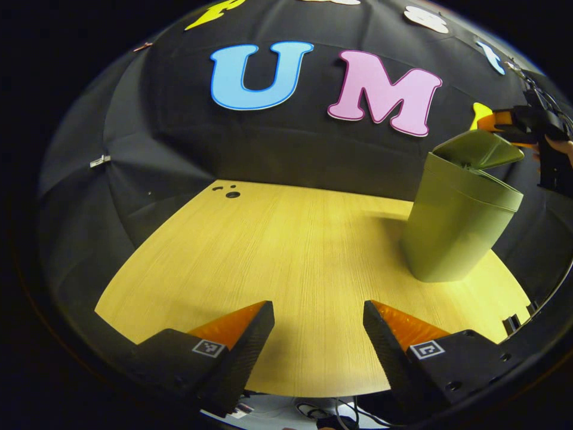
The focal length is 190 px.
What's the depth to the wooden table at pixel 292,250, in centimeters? 43.5 centimeters.
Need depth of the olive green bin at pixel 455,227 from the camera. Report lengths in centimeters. 23.7 centimeters.
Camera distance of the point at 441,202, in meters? 0.270 meters.
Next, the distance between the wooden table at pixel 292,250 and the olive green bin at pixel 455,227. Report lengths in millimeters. 348 millimeters.
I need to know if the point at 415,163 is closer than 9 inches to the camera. No.
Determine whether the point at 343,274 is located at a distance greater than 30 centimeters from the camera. Yes.
